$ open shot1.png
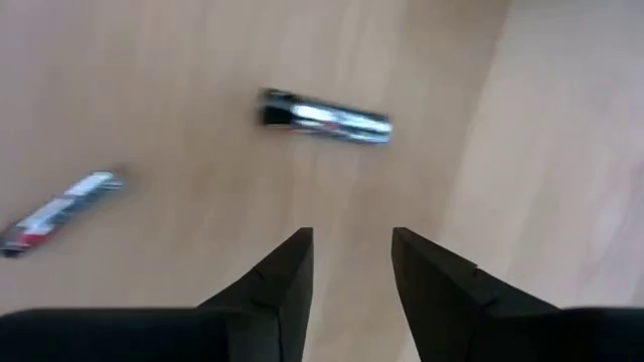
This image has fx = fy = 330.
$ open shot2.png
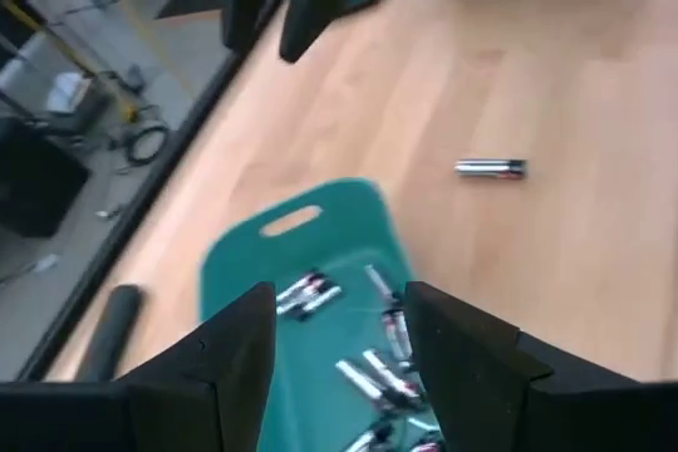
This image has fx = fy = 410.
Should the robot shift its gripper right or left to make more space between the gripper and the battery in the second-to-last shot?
right
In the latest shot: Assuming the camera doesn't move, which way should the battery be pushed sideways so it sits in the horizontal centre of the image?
left
